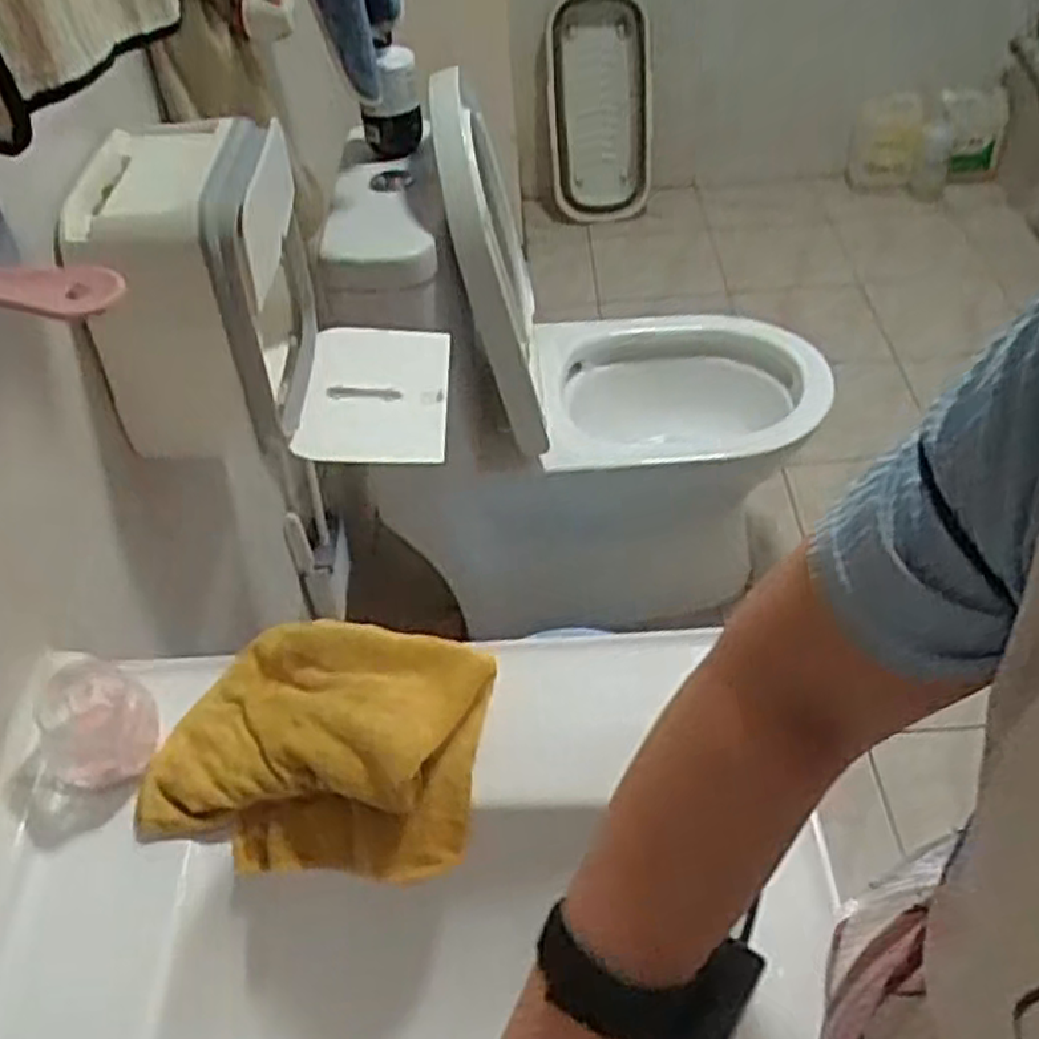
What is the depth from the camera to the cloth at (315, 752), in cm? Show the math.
Edges: (140, 781), (472, 781)
Real size across the view ≈ 20.0 cm
Size in the image = 472 - 140 = 332 px
Focal length ≈ 1010 px
Distance = focal length * real size / size in the image = 1010 * 20.0 / 332 = 60.8 cm
